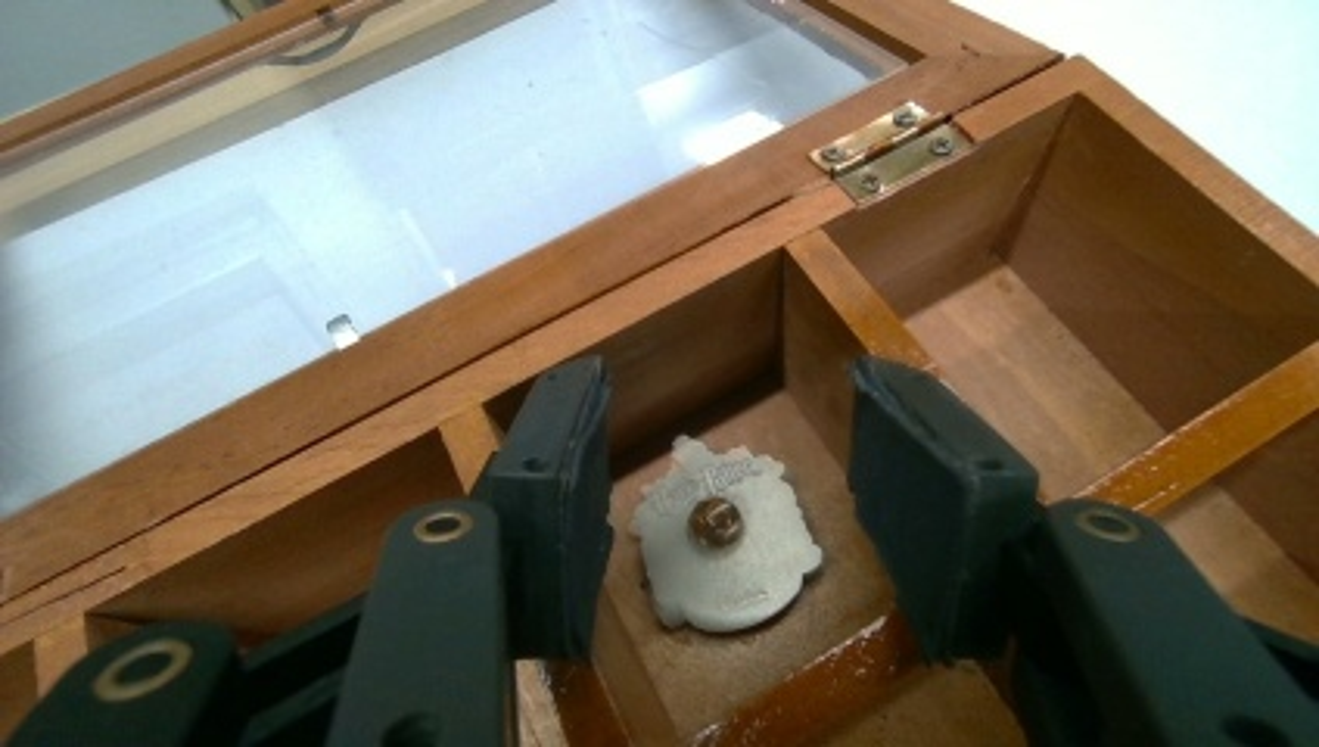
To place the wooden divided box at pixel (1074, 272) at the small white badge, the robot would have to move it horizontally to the left in the image.
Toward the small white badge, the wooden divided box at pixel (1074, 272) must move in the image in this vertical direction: down.
